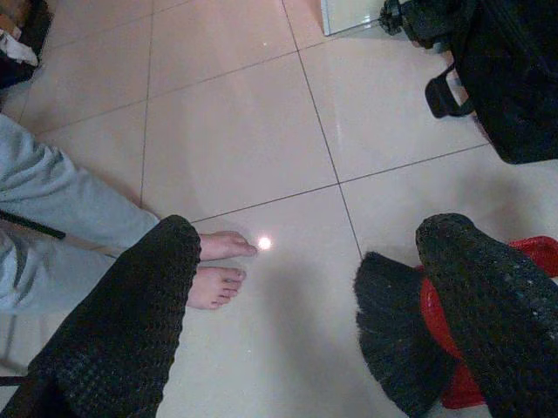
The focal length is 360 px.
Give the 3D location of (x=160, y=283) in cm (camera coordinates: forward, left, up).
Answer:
(7.7, 2.6, -1.6)

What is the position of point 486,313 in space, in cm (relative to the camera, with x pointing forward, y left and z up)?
(7.0, -4.0, -2.1)

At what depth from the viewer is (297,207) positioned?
2.897 feet

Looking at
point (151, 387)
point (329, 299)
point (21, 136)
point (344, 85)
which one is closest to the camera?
point (151, 387)

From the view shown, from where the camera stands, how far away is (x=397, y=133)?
91.4 cm

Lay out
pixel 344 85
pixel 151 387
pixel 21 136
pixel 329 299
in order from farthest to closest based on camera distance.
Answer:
pixel 344 85
pixel 329 299
pixel 21 136
pixel 151 387

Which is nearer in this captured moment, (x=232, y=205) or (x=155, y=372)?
(x=155, y=372)

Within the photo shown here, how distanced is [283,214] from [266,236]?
0.226 feet

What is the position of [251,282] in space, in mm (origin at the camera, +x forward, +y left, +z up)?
(823, 68, -173)

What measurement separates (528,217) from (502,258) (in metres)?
0.830

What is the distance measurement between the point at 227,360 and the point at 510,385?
0.767 m

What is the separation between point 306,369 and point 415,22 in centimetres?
95.2

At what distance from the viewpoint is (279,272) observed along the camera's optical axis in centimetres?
81.8

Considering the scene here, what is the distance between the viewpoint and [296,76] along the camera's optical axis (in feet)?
3.564

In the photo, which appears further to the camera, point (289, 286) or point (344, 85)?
point (344, 85)

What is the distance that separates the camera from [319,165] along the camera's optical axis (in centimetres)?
92.4

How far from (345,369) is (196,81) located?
3.192 ft

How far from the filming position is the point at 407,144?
0.892 m

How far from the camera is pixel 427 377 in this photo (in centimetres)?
62.5

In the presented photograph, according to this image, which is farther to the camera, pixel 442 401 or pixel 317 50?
pixel 317 50

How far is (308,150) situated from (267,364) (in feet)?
1.747

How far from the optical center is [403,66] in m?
1.008

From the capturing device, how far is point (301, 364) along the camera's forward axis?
0.715m
